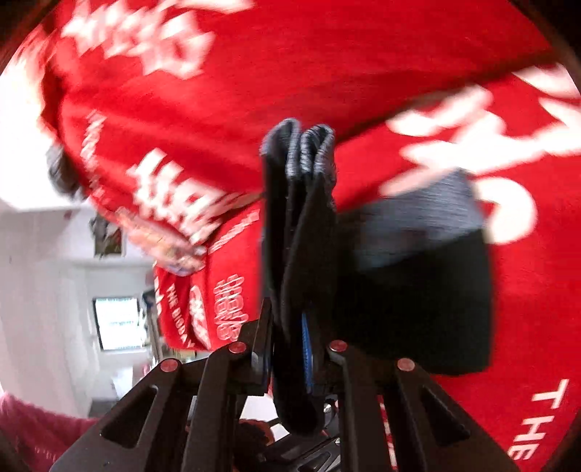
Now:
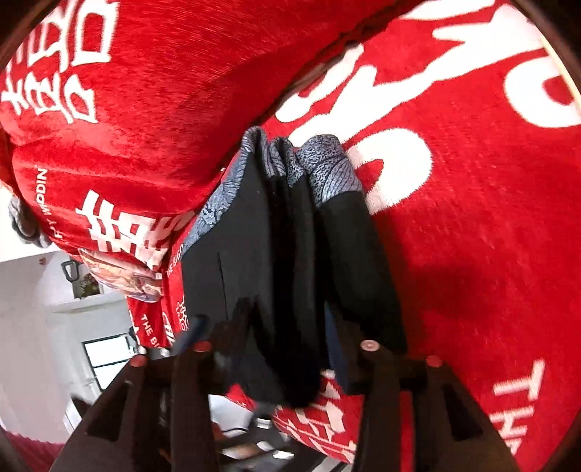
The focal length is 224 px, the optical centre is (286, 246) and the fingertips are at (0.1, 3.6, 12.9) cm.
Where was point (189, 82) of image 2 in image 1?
[334, 69]
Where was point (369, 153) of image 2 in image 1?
[488, 193]
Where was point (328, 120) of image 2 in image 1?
[453, 150]
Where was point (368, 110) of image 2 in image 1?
[490, 155]
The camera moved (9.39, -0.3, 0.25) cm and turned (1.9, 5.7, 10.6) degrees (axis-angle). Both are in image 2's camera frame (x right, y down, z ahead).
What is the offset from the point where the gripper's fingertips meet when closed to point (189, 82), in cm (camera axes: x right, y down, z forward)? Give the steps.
Match in image 1: (334, 69)
Lens distortion: too large to triangulate
Depth by eye ≈ 16.2 cm
Right of the camera ≈ -9.6 cm
Down from the camera ≈ -16.2 cm
Offset = (right, down, depth) - fingertips = (-9.6, -16.2, 16.2) - (0.1, 3.6, 12.9) = (-9.7, -19.8, 3.3) cm
Between the fingers? no
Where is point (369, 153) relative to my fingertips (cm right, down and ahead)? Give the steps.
Match in image 1: (488, 193)
Lens distortion: too large to triangulate
Depth by eye ≈ 15.4 cm
Right of the camera ≈ 6.4 cm
Down from the camera ≈ -7.2 cm
Offset = (right, down, depth) - fingertips = (6.4, -7.2, 15.4) - (0.1, 3.6, 12.9) = (6.3, -10.8, 2.5) cm
Between the fingers? no
